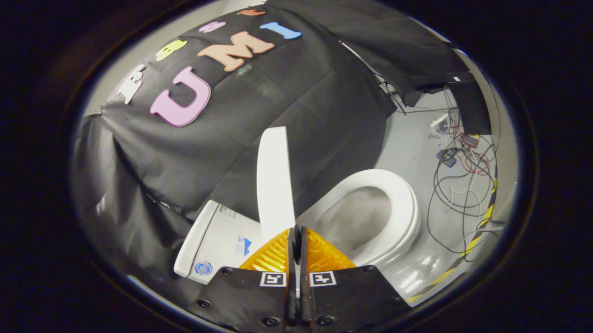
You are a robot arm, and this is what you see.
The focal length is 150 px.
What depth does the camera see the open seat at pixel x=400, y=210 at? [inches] Around 9.5 inches.
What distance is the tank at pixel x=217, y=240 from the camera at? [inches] Around 12.5 inches.
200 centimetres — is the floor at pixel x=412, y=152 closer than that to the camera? Yes.
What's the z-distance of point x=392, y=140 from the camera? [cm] Around 91.0 centimetres.
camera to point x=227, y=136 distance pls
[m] Around 0.583 metres.
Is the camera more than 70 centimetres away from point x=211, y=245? No.
